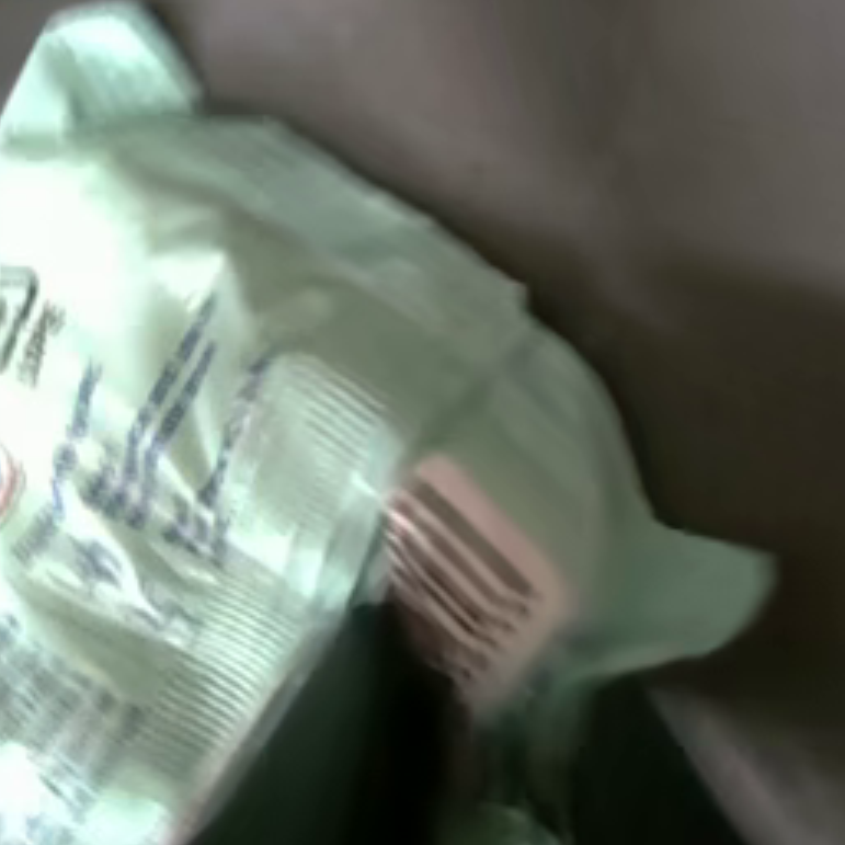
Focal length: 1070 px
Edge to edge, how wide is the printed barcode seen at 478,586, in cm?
Roughly 1.5cm.
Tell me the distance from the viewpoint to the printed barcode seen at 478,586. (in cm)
Estimated at 7.9cm.
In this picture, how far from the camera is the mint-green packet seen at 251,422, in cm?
8.7cm, roughly.
